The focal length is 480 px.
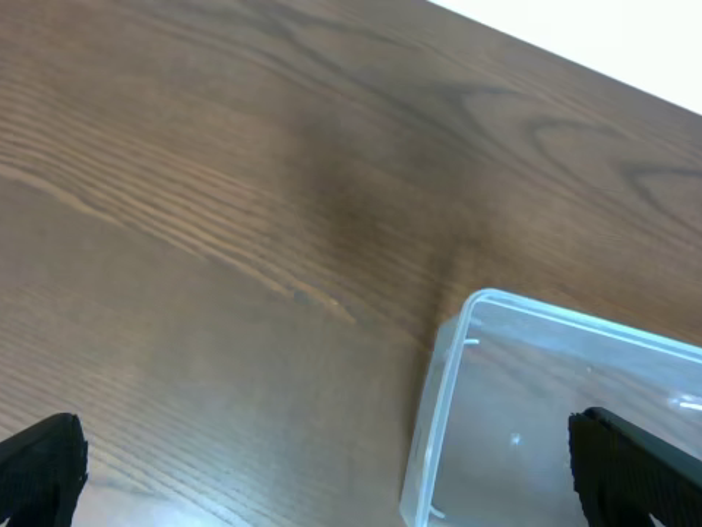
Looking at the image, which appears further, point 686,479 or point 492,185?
point 492,185

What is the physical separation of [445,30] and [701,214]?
324 millimetres

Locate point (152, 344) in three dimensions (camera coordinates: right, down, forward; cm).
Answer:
(-16.1, 6.6, 38.3)

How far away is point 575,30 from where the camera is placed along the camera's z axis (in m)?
0.471

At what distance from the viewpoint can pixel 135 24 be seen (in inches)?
18.04

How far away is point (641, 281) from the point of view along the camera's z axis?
45.5 centimetres

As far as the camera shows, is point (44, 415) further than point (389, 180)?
No

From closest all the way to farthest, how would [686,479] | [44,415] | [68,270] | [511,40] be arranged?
1. [686,479]
2. [44,415]
3. [68,270]
4. [511,40]

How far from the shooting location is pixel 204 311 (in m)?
0.396

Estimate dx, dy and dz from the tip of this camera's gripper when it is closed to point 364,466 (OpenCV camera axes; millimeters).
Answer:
(13, 129, 285)

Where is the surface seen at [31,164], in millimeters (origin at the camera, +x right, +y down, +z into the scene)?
(-280, -86, 408)

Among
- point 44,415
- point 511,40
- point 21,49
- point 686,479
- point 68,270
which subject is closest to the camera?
point 686,479

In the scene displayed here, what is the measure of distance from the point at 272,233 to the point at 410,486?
0.237 meters

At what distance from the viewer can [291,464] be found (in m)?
0.374

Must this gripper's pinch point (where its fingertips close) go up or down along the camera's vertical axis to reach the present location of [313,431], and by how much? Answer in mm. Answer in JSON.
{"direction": "down", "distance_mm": 101}

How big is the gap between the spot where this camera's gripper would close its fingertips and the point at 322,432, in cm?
30.6

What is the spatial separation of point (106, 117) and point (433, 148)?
12.09 inches

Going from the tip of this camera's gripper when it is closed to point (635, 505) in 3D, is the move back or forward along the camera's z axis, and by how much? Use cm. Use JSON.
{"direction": "back", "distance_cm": 1.7}

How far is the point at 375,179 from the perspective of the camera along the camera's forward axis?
447 millimetres

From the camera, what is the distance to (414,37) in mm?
496

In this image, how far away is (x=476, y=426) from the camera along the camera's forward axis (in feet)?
1.304

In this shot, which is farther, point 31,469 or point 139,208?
point 139,208

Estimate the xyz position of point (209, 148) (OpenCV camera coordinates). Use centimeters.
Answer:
(-13.0, -10.5, 43.4)

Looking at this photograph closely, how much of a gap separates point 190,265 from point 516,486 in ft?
1.078

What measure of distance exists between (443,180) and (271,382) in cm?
24.4

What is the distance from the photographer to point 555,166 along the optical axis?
0.476m

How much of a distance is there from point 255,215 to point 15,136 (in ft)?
0.733
